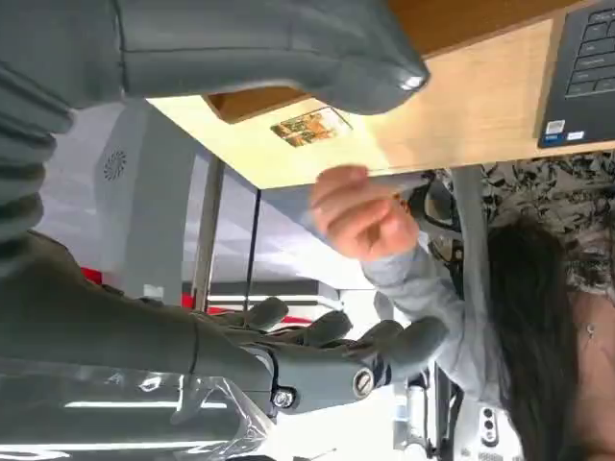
From this vantage point, how far off is the spot at (120, 225)? Roughly is fine.
=> approximately 112 cm
So how far away from us is the spot at (143, 133) in this picture? Roughly is fine.
=> approximately 118 cm
Camera distance of the spot at (463, 122)? Roughly is fine.
=> approximately 45 cm
i need the depth for the spot at (177, 198)
Roughly is fine.
=> approximately 126 cm
Identify whichever of the spot at (154, 190) and the spot at (509, 115) lies farther from the camera.
=> the spot at (154, 190)
I want to know how far the spot at (549, 73) is from the camera. Roughly is fine.
=> approximately 36 cm
